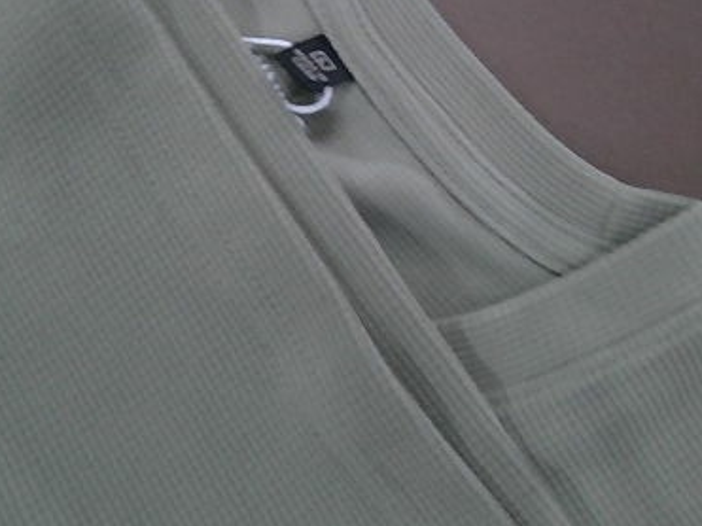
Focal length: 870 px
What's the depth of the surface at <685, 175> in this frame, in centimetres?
20.0
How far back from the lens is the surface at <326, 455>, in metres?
0.204
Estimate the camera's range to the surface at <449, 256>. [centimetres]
20.4
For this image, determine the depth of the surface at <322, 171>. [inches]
8.2
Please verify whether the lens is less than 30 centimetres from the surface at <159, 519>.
yes
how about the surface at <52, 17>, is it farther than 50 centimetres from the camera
no
